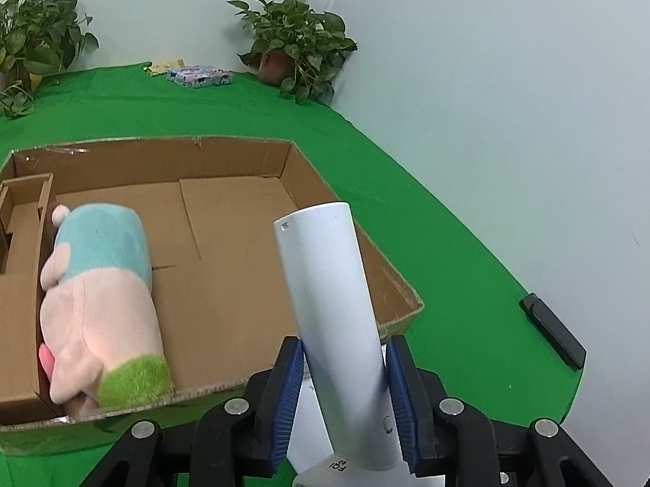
### Teleop here, how wide is the white cylinder seen at (x=317, y=239) so I can set the jaws?
0.028 metres

### whats closer to the camera the plush toy or the shallow cardboard box seen at (x=207, y=198)
The plush toy

